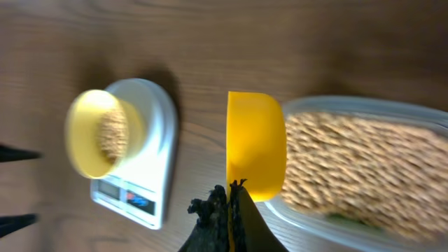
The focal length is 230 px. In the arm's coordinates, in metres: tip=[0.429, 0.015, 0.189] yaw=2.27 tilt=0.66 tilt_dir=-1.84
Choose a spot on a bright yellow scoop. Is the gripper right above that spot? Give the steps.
Bright yellow scoop: pixel (255, 122)
Going straight down, the gripper lands at: (289, 168)
Error right in the picture ≈ 0.009 m (measured in the arm's xy plane; from this camera angle, the point appears left of the landing spot)
Error up in the picture ≈ 0.038 m
Picture right, in the arm's axes = (cos(yaw), sin(yaw)) = (cos(2.27), sin(2.27)) = (-0.644, 0.765)
Picture up, in the arm's axes = (-sin(yaw), cos(yaw)) = (-0.765, -0.644)
Move = error right × picture right + error up × picture up = 0.009 × (-0.644, 0.765) + 0.038 × (-0.765, -0.644) = (-0.035, -0.018) m
New position = tip + move = (0.429, 0.015) + (-0.035, -0.018) = (0.394, -0.003) m
Distance to move = √((-0.035)² + (-0.018)²) = 0.039 m
Lined up (within 0.02 m)? 0.039 ≥ 0.02, so no
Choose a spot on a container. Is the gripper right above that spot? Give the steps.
Container: pixel (360, 236)
Going straight down, the gripper lands at: (289, 168)
Error right in the picture ≈ 0.064 m
Error up in the picture ≈ -0.048 m
Picture right, in the arm's axes = (cos(yaw), sin(yaw)) = (cos(2.27), sin(2.27)) = (-0.644, 0.765)
Picture up, in the arm's axes = (-sin(yaw), cos(yaw)) = (-0.765, -0.644)
Move = error right × picture right + error up × picture up = 0.064 × (-0.644, 0.765) + (-0.048) × (-0.765, -0.644) = (-0.004, 0.080) m
New position = tip + move = (0.429, 0.015) + (-0.004, 0.080) = (0.425, 0.095) m
Distance to move = √((-0.004)² + 0.080²) = 0.080 m
Lined up (within 0.02 m)? 0.080 ≥ 0.02, so no
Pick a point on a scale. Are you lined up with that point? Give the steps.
Scale: pixel (131, 192)
Going straight down, the gripper lands at: (289, 168)
Error right in the picture ≈ -0.240 m
Error up in the picture ≈ -0.045 m
Picture right, in the arm's axes = (cos(yaw), sin(yaw)) = (cos(2.27), sin(2.27)) = (-0.644, 0.765)
Picture up, in the arm's axes = (-sin(yaw), cos(yaw)) = (-0.765, -0.644)
Move = error right × picture right + error up × picture up = -0.240 × (-0.644, 0.765) + (-0.045) × (-0.765, -0.644) = (0.189, -0.155) m
New position = tip + move = (0.429, 0.015) + (0.189, -0.155) = (0.618, -0.140) m
Distance to move = √(0.189² + (-0.155)²) = 0.244 m
Lined up (within 0.02 m)? 0.244 ≥ 0.02, so no
